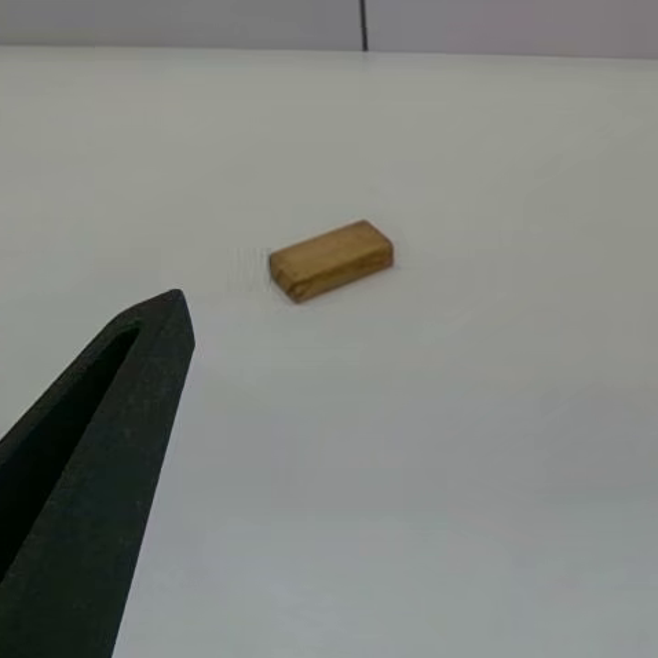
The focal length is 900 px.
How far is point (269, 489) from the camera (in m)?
0.398
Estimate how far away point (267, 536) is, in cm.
38.0
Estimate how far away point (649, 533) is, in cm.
38.2
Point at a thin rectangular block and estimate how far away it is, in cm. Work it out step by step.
Pixel: (333, 259)
Edge pixels: (276, 281), (386, 238)
Size in the image = sqrt((386 - 276)**2 + (281 - 238)**2) = 118 px
Real size ~ 6.8 cm
Distance from the camera = focal length * real size / size in the image = 900 * 6.8 / 118 = 51.9 cm
